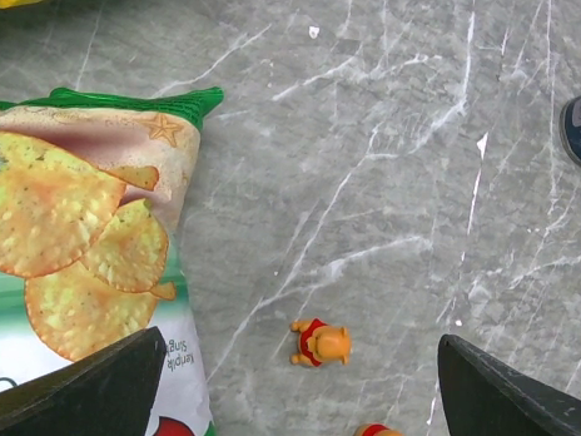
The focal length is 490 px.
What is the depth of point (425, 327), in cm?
39.3
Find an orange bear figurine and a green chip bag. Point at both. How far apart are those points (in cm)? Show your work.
Orange bear figurine: at (323, 343), depth ≈ 30.8 cm
Green chip bag: at (50, 196), depth ≈ 21.0 cm
Offset in the image plane ≈ 14.1 cm
Depth offset = 30.8 − 21.0 = 9.8 cm
Straight-line distance = √(offset in the image plane² + depth offset²) = √(14.1² + 9.8²) = 17.2 cm
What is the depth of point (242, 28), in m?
0.348
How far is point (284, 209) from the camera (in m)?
0.351
